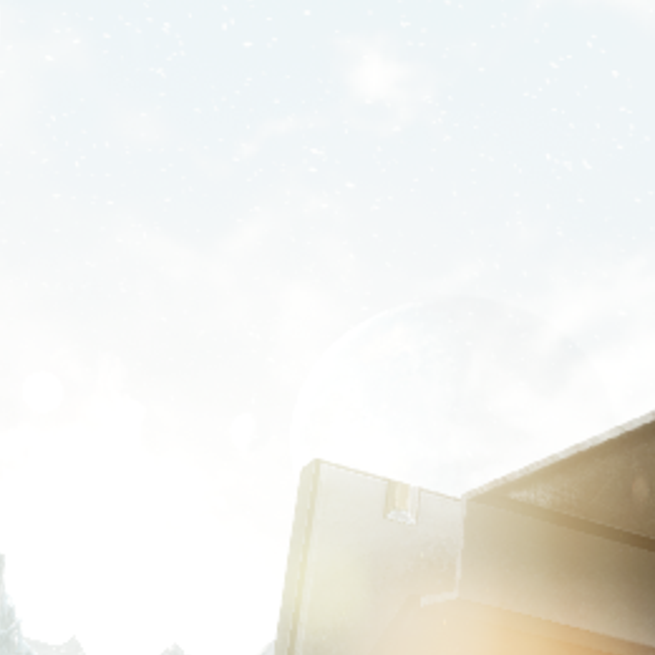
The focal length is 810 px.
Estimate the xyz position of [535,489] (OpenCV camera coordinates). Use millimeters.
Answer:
(472, 393, 1933)

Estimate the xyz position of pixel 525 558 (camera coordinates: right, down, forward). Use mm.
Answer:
(485, 588, 2037)

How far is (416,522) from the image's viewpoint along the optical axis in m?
3.17

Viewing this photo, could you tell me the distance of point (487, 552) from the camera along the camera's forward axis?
2.00m

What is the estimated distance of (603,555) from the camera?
2140 mm

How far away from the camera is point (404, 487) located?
3218 millimetres

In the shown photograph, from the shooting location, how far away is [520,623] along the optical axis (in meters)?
2.06

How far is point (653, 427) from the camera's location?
1.60 meters

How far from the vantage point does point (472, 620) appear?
2.09 meters

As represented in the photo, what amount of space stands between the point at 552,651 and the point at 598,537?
1.12 feet

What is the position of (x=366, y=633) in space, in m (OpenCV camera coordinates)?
(0.15, 1.14, 2.88)

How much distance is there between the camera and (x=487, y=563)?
1.99 metres

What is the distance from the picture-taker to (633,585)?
7.02ft
